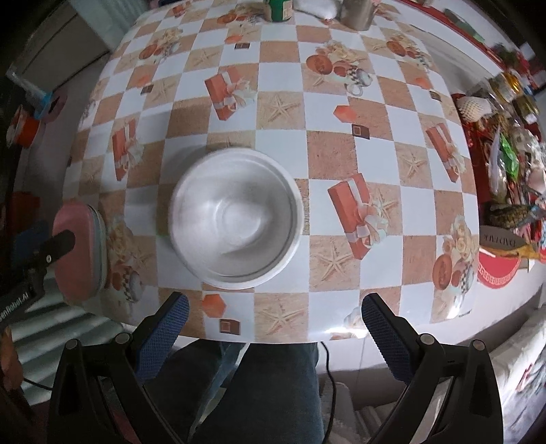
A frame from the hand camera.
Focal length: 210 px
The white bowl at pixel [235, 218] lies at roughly 23.1 cm from the camera.
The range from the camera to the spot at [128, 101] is 24.8 cm.
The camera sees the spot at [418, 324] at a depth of 23.2 cm.
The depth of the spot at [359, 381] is 76.2 cm.
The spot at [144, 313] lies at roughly 23.6 cm from the camera.
